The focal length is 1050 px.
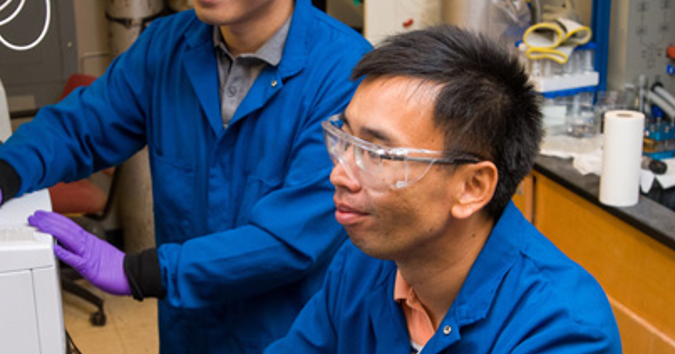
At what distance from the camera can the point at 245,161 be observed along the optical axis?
1.78m

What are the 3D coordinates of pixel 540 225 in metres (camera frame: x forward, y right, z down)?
(2.78, 0.53, 0.13)

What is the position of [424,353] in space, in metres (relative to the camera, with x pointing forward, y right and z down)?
(1.21, 0.10, 0.20)

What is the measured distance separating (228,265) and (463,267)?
1.62 feet

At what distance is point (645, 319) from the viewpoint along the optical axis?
7.89 ft

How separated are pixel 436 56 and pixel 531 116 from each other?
139mm

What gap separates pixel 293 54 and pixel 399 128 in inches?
24.1

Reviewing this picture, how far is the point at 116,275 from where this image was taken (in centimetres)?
165

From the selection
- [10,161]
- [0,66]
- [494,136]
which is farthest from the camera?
[0,66]

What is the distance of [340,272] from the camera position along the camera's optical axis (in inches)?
54.9

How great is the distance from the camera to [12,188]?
64.5 inches

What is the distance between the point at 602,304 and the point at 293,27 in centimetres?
80

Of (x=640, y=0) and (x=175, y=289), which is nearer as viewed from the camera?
(x=175, y=289)

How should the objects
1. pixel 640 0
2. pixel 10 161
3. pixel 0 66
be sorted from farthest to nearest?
pixel 0 66 > pixel 640 0 > pixel 10 161

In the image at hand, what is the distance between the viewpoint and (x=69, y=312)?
368 cm

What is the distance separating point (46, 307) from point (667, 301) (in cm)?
143

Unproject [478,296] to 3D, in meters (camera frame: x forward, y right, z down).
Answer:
(1.19, 0.16, 0.13)

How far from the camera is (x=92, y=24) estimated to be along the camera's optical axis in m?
4.21

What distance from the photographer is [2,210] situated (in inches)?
61.8

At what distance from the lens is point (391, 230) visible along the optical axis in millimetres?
1204

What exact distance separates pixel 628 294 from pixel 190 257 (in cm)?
123

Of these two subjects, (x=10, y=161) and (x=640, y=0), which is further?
(x=640, y=0)

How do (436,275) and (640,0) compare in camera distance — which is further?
(640,0)
